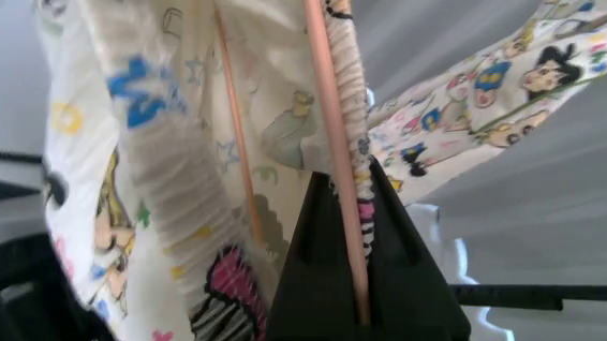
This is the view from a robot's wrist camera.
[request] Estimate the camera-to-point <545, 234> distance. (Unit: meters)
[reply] 1.080 m.
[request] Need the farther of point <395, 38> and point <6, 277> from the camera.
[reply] Point <395, 38>.
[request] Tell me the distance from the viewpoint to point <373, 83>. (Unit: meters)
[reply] 1.386 m.
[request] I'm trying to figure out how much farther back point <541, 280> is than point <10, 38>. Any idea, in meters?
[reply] 0.252 m.
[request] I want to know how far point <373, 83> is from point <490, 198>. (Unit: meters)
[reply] 0.616 m.
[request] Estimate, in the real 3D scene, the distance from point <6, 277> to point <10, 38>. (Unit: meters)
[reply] 0.671 m.
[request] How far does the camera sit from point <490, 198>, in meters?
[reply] 1.179 m.
